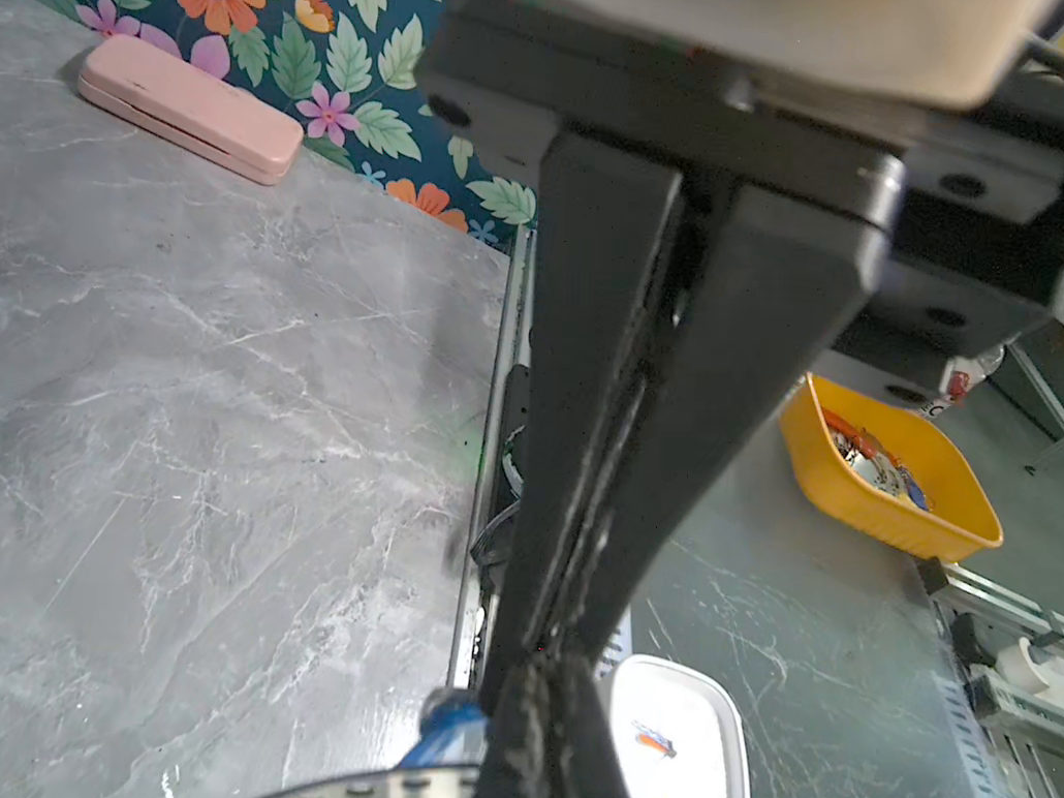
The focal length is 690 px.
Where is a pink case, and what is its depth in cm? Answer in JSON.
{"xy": [151, 87], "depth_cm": 56.0}
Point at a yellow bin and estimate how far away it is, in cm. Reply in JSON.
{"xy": [949, 531], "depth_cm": 70.7}
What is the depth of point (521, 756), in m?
0.076
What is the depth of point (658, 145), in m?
0.096
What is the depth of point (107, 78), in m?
0.545
